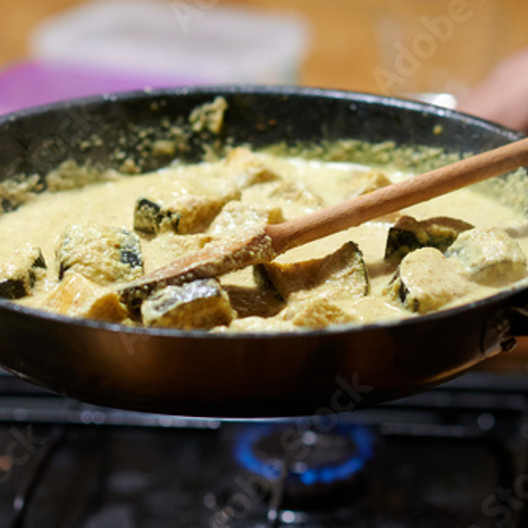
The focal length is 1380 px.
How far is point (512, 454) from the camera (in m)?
0.699
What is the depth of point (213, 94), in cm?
67.0
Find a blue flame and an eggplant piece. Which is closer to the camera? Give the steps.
Blue flame: at (311, 473), depth ≈ 67.4 cm
Eggplant piece: at (321, 275), depth ≈ 58.2 cm
Compare the depths: 58.2 < 67.4
Answer: eggplant piece
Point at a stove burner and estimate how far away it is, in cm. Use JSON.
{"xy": [306, 462], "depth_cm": 68.1}
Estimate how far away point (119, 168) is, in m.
0.687
